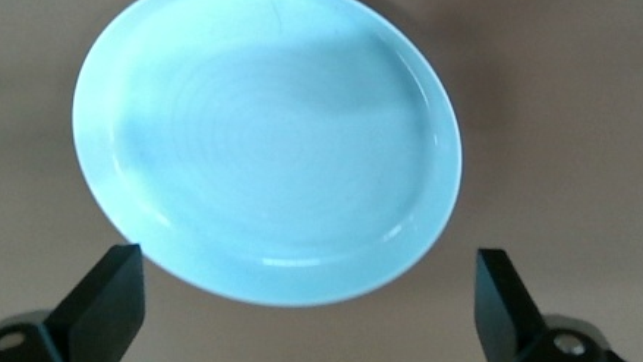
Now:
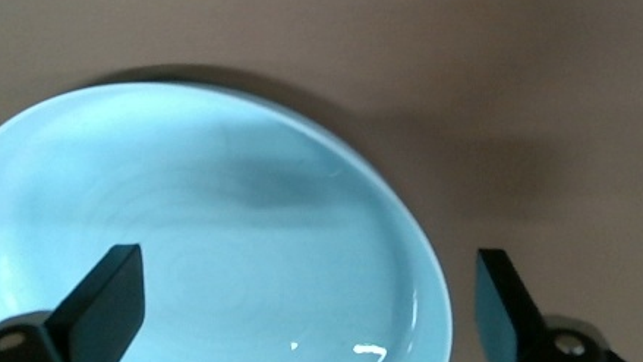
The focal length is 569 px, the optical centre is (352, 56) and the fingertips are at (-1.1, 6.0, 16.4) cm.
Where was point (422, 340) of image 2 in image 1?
[436, 179]
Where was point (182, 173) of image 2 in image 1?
[252, 63]
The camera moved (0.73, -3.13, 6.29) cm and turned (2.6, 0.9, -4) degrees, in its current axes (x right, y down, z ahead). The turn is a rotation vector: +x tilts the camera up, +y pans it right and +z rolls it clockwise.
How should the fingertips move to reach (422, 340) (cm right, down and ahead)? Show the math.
In image 1: (436, 179)
Lens distortion: small
Without the rotation = (436, 179) rotated by (-2.6, -0.9, 4) degrees = (418, 211)
Parallax in y = 211 - 340 = -129 px
Pixels from centre = 211 - 56 = 155 px
Depth = (focal length * move down - pixels from centre * move ahead) / parallax = (569 * (-3.13) - 155 * 6.29) / (-129) = (-1780.97 - 974.95) / (-129) = -2755.92 / (-129) = 21.4 cm
Right of the camera = (x - centre x) * depth / focal length = (422 - 352) * 21.4 / 569 = 2.6 cm
Down from the camera = (y - centre y) * depth / focal length = (340 - 56) * 21.4 / 569 = 10.7 cm
From the fingertips = (right, down, depth) - fingertips = (2.6, 10.7, 21.4) - (-1.1, 6.0, 16.4) = (3.7, 4.7, 5.0) cm
Would the fingertips close on that exact spot? no
